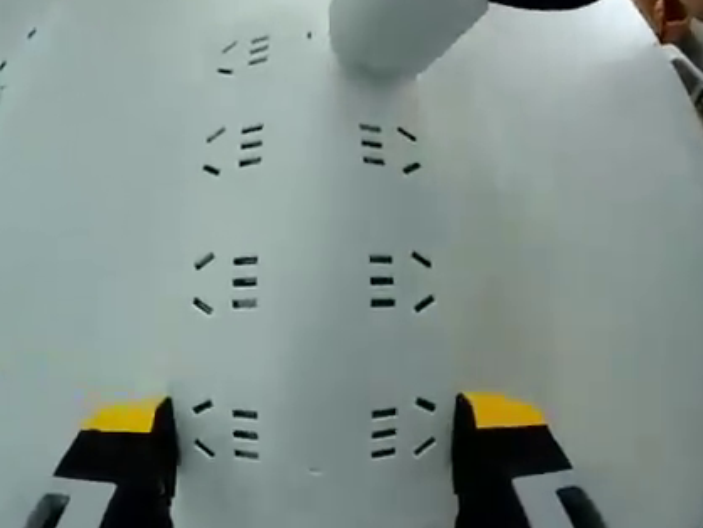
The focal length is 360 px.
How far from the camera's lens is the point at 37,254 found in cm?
11.8

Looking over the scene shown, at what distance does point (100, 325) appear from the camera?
0.12 meters

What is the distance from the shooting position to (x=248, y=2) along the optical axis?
0.16 meters

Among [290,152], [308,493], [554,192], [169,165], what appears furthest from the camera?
[554,192]

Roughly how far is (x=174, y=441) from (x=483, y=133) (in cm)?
17.8

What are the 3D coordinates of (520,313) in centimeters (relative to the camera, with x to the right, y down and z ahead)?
(7.3, 2.2, 14.1)

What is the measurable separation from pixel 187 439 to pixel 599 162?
236mm

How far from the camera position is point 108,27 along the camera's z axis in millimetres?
147

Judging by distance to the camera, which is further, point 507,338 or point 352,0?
point 507,338

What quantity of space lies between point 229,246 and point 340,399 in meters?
0.05

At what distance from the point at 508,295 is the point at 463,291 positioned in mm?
22

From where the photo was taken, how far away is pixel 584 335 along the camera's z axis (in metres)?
0.14

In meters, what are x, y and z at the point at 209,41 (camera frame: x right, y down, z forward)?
(-0.072, -0.118, 0.150)

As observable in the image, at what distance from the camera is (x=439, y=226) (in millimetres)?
115

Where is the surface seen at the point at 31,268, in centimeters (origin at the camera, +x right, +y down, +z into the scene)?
(-14.8, 0.5, 11.6)

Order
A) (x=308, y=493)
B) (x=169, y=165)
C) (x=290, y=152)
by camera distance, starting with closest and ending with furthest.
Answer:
(x=308, y=493) → (x=290, y=152) → (x=169, y=165)

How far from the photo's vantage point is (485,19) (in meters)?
0.18

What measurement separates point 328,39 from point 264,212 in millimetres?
73

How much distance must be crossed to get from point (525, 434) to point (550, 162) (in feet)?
0.45

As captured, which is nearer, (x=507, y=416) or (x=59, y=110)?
(x=507, y=416)

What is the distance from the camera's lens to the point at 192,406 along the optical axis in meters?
0.09

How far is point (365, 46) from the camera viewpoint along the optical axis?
0.10 m

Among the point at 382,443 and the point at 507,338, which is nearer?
the point at 382,443
